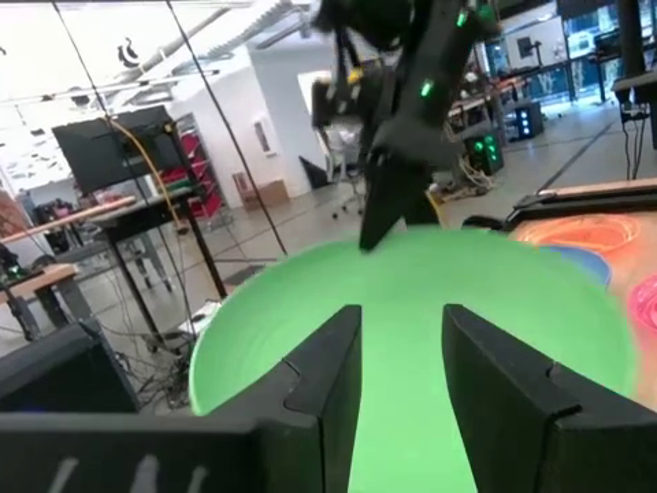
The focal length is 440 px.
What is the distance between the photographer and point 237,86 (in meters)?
6.173

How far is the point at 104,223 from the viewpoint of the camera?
285.1 centimetres

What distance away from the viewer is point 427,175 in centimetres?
34.4

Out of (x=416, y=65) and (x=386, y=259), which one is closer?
(x=416, y=65)

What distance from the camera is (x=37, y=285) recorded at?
2.375 m

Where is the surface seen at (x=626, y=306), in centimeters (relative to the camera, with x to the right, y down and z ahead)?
(30.5, 6.1, 42.6)

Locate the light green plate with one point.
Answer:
[404,315]

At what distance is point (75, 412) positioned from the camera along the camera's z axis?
2.320 m

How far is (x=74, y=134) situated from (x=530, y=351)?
10.354ft

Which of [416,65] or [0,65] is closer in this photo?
[416,65]

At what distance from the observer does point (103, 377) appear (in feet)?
7.875

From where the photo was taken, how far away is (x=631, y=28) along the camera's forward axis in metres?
1.037

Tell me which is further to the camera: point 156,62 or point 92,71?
point 156,62

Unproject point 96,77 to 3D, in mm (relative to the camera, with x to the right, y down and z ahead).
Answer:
(-2406, -1765, 4845)

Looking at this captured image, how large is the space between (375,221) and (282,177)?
6.192m

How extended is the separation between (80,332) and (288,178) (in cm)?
435.3

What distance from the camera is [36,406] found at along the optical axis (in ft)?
7.221

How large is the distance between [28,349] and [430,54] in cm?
260.5
